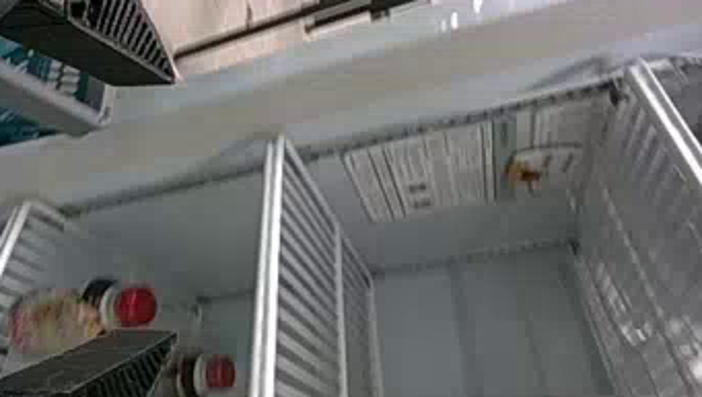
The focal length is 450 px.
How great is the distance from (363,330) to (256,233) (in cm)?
17.9

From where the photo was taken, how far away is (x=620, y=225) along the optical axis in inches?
16.72

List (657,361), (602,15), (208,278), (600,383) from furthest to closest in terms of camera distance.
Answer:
(208,278)
(600,383)
(657,361)
(602,15)

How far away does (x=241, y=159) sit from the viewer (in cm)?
42.8

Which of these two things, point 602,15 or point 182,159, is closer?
point 602,15

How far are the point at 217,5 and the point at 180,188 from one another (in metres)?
1.43

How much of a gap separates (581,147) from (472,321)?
278 millimetres

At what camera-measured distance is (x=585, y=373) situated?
541mm

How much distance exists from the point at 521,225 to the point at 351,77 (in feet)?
1.03

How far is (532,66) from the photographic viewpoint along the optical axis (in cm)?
35.7

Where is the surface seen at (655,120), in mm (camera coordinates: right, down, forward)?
(202, -52, 303)

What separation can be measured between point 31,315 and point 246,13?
184.0cm

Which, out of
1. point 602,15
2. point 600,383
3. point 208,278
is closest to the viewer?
point 602,15

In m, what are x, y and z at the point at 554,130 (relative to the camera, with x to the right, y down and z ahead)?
(0.187, -0.062, 0.417)

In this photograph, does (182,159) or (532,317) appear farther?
(532,317)

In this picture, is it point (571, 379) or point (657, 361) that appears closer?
point (657, 361)

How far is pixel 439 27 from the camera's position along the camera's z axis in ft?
1.09

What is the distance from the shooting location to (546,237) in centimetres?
58.1

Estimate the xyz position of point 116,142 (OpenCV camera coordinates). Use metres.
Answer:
(-0.215, -0.051, 0.400)

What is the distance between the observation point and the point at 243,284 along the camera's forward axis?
663 mm

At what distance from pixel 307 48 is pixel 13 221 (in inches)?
13.28

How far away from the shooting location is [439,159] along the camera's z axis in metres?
0.44

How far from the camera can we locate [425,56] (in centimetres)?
34.6
